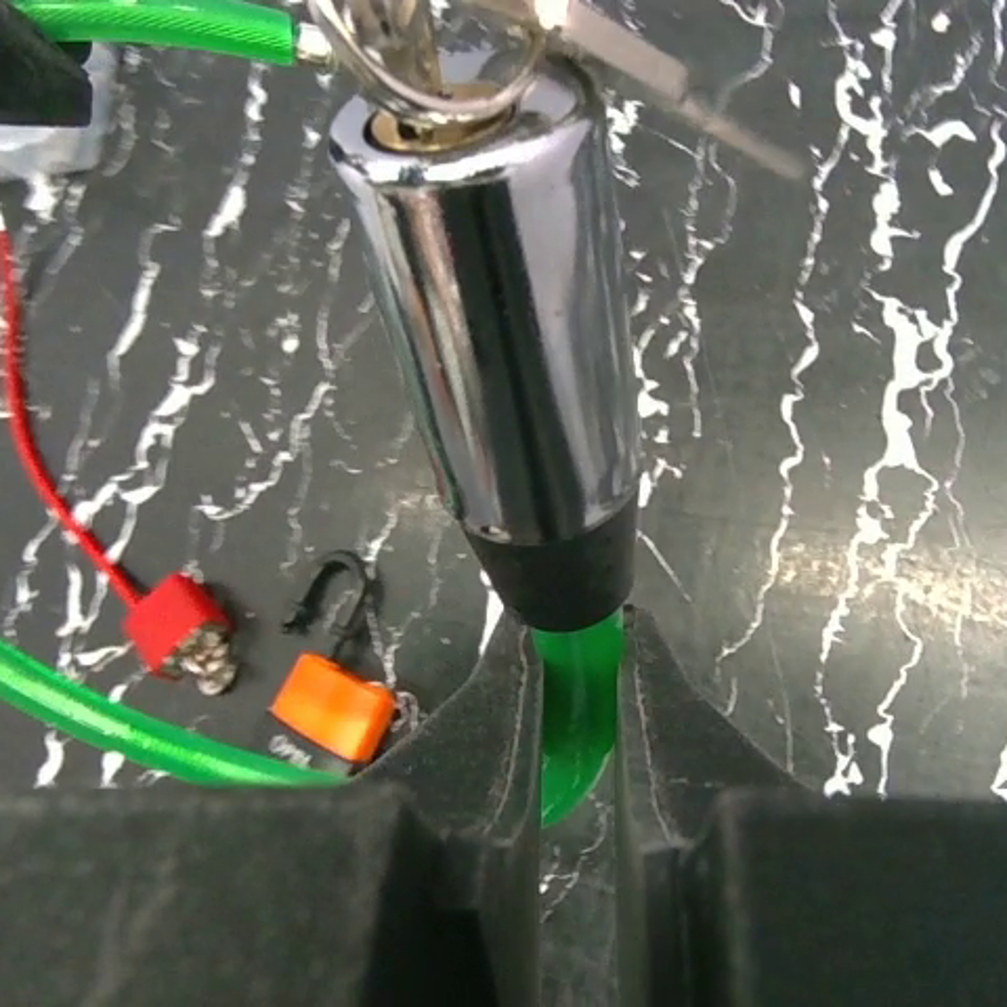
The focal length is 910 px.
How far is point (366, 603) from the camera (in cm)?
36.6
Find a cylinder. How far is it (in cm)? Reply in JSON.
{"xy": [487, 215], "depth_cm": 7.7}
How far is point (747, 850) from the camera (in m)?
0.033
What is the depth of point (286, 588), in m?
0.378
